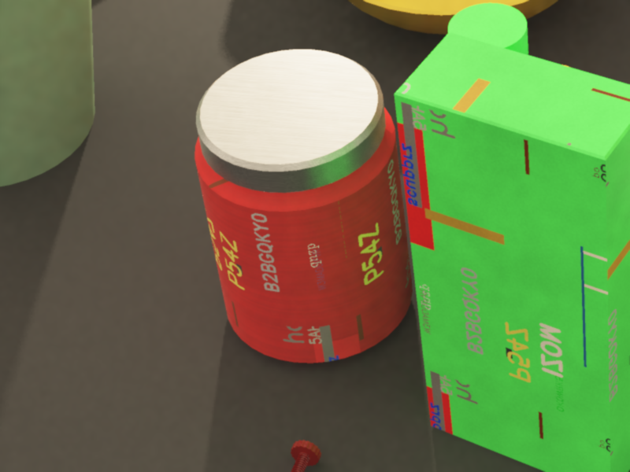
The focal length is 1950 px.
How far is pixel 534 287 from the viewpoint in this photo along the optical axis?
0.70 metres

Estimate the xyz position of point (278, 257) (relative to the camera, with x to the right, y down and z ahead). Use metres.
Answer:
(-0.015, 0.009, 0.780)

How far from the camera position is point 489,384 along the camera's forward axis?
2.473 ft

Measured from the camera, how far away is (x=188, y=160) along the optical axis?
3.066 feet

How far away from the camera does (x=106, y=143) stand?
95.1 centimetres

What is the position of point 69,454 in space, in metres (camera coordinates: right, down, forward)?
(-0.101, 0.090, 0.807)

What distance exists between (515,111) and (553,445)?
0.519 feet

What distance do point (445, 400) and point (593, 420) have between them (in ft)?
0.23

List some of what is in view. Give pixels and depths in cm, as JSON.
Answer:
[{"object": "jar", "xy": [304, 204], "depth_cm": 76.1}]

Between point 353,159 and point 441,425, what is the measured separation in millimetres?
117

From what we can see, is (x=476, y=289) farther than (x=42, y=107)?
No

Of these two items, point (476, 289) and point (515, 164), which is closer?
point (515, 164)

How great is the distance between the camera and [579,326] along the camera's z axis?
2.300 ft

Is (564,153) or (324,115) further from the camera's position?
(324,115)

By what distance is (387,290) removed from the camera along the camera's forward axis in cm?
81.2

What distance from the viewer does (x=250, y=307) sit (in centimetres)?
81.1

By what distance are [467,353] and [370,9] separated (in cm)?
25.7

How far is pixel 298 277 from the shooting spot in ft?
2.58
